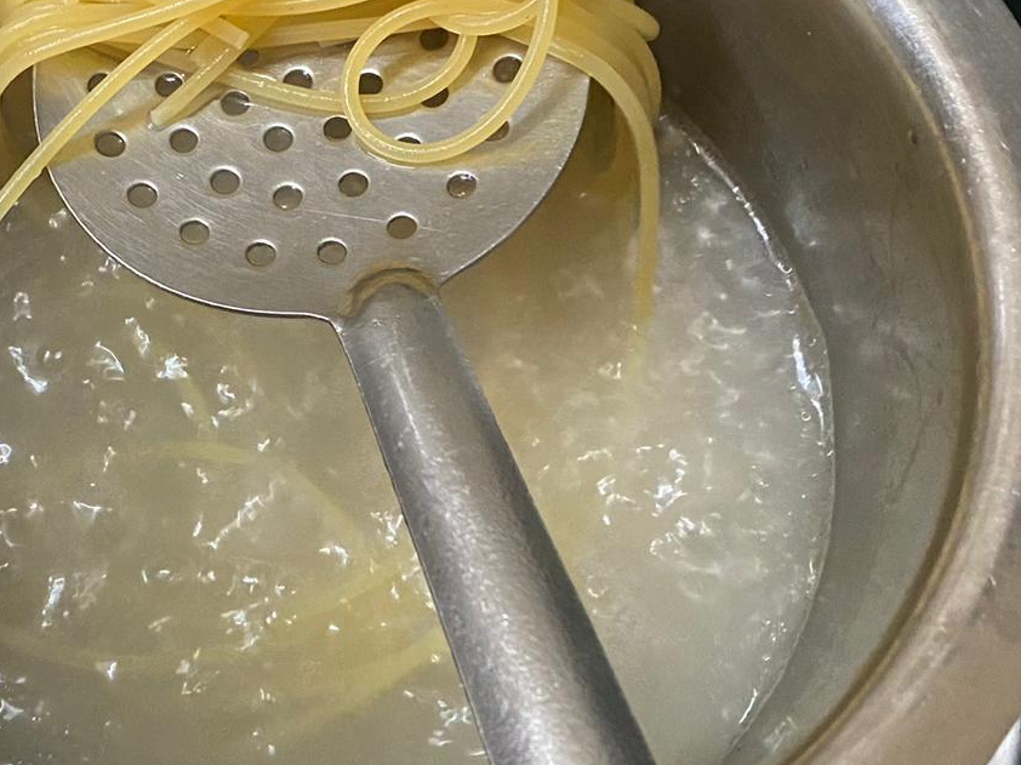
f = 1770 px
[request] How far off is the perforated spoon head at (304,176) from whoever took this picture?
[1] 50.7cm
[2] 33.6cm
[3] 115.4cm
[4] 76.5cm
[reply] [2]
